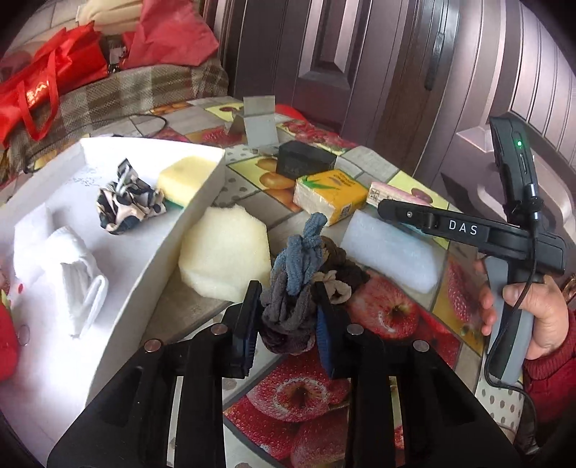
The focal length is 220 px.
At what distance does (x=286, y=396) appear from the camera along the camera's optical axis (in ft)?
0.33

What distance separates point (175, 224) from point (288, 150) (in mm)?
166

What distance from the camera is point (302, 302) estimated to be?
9.7 cm

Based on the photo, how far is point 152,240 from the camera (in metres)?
0.16

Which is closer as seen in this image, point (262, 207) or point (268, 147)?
point (262, 207)

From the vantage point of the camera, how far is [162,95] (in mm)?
460

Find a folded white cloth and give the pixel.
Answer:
[76,281]

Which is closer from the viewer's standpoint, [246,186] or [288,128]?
[246,186]

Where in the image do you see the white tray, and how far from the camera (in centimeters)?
[194, 209], 15.3 centimeters

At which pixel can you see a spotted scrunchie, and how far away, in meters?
(126, 202), 0.139 meters

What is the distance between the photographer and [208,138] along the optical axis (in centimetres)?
32.0

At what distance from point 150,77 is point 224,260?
61.6cm

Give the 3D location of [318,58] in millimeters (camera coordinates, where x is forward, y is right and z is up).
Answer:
(544, 107, 573)

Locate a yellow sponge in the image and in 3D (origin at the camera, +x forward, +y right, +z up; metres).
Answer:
(187,176), at (0.173, -0.083, 0.050)

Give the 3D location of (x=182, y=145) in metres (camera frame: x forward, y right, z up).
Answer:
(0.201, -0.107, 0.093)

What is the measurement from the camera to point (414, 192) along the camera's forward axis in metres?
0.29

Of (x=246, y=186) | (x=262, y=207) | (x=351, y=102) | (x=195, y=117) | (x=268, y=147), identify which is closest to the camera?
(x=262, y=207)

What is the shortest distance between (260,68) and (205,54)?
240mm

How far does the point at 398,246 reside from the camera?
171mm

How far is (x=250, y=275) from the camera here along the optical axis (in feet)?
0.44
